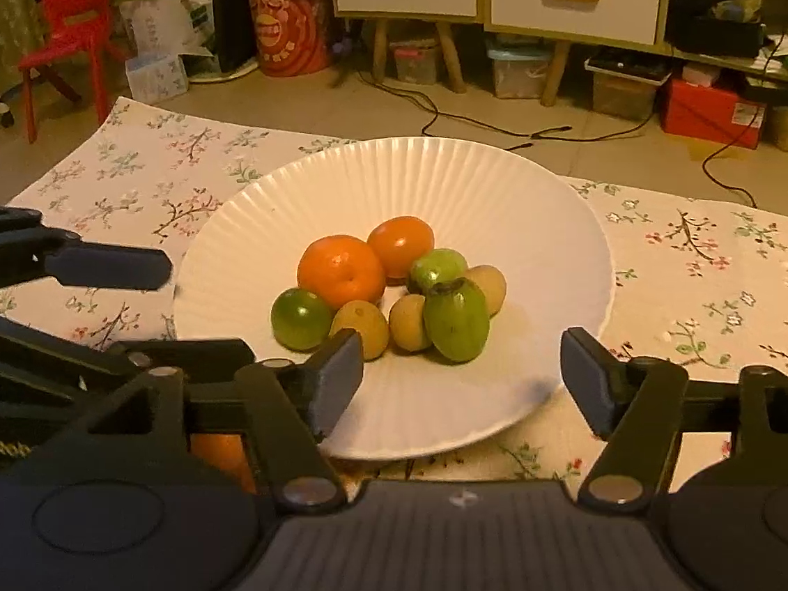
- The direction from the green fruit seen at (456, 315) to the white fluted plate seen at (490, 205) in the image: down or up?
= up
- Considering the gripper fingers open to 1cm, is the green fruit seen at (456, 315) narrow enough to fit between them? True or false?
= false
